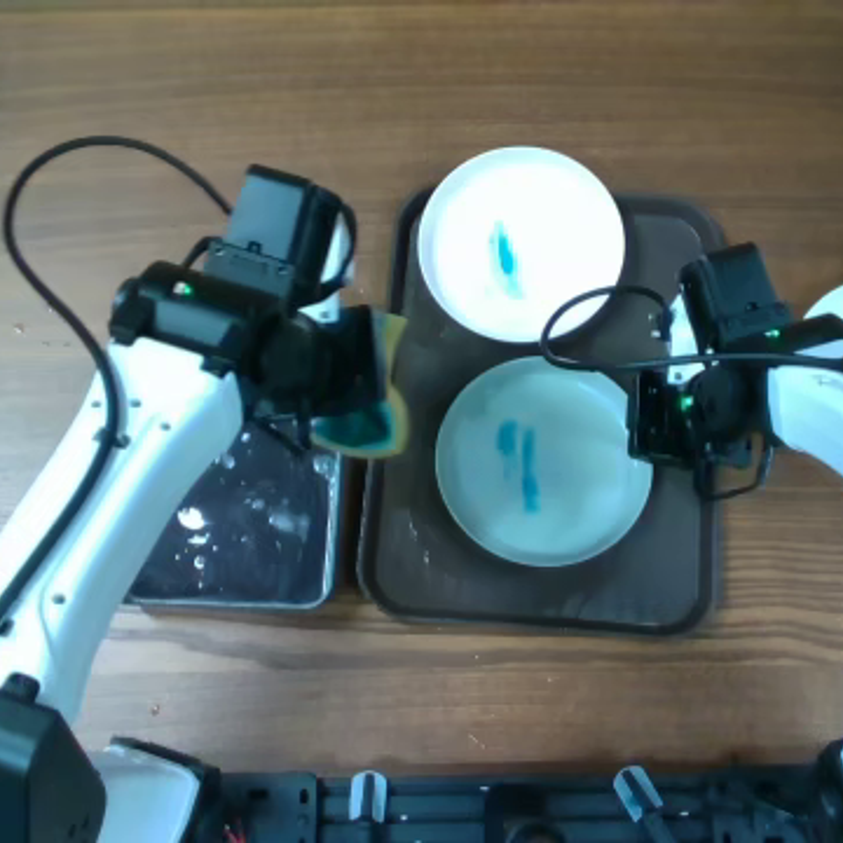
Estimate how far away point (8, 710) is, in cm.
40.4
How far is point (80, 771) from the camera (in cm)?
44.2
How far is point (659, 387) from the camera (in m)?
0.830
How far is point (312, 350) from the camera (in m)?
0.654
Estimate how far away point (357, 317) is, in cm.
70.3
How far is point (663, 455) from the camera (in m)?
0.820
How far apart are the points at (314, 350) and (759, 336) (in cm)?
27.9
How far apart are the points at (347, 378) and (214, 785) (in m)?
0.288
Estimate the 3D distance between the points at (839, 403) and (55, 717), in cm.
41.9
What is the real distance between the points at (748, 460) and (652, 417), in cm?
8.7
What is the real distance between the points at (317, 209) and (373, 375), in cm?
12.8
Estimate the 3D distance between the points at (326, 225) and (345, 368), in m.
0.113
